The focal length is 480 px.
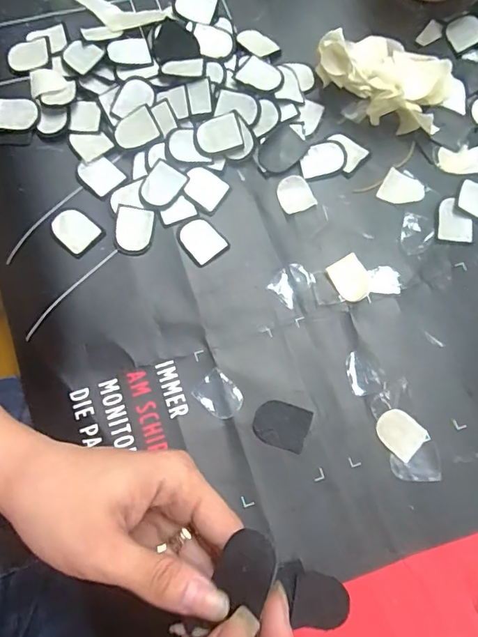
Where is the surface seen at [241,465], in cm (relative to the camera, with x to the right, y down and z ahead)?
(0.2, 9.2, 29.9)

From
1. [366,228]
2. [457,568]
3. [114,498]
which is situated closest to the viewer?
[114,498]

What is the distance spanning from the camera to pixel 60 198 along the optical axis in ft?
1.102

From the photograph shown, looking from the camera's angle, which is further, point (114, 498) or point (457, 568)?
point (457, 568)

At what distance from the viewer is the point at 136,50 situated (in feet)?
1.181

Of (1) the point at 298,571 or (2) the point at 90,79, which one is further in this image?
(2) the point at 90,79

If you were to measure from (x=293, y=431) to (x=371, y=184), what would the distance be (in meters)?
0.180

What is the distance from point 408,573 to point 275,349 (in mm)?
155

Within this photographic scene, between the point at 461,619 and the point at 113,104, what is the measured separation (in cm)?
40.5

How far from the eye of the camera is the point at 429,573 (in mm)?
283

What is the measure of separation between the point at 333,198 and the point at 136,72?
17.4 centimetres

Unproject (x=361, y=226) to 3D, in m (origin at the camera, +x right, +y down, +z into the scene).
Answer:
(0.085, -0.064, 0.332)

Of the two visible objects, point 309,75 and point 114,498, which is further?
point 309,75

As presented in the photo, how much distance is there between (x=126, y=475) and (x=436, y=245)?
0.250 metres

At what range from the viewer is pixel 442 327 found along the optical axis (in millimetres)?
317

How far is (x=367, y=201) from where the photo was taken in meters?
0.337

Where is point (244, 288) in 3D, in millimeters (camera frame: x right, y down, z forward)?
(4, -21, 327)

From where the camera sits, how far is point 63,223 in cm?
33.0

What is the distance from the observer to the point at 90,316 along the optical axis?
31.9 centimetres

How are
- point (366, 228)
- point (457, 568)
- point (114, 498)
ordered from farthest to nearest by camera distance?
point (366, 228) → point (457, 568) → point (114, 498)

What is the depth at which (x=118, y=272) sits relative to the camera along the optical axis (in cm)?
32.7

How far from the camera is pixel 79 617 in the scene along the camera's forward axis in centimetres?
38.1

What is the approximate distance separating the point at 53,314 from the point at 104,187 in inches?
3.85
